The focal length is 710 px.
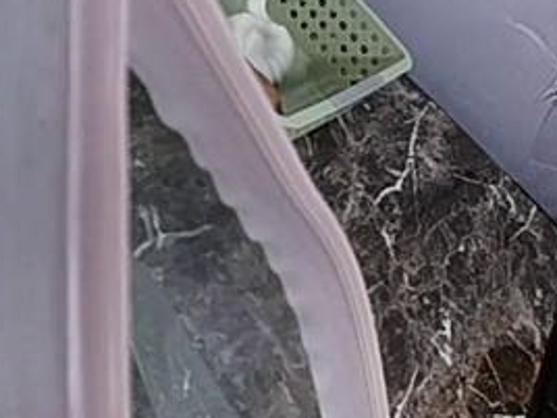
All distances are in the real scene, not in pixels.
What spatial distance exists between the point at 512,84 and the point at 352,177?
29.3cm

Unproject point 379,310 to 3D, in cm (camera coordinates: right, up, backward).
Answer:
(7.9, -7.9, -55.0)

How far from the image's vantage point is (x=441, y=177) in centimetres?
69.3

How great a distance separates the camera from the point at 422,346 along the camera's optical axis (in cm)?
55.5

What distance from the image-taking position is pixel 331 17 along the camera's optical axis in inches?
25.28

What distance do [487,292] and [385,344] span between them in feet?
0.501

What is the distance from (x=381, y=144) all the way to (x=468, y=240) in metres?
0.123

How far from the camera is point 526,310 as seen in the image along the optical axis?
2.153 feet

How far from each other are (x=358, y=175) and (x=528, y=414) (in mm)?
260

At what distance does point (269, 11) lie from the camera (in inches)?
26.69

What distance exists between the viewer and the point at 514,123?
813 mm

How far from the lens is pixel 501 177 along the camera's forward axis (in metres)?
0.756

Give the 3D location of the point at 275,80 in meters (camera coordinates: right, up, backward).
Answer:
(-0.002, 0.110, -0.605)

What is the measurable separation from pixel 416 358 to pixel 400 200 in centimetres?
15.3

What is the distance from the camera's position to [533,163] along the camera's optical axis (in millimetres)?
827

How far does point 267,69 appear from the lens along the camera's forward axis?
0.599m

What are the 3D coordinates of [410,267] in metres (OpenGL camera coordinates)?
(0.112, -0.050, -0.598)
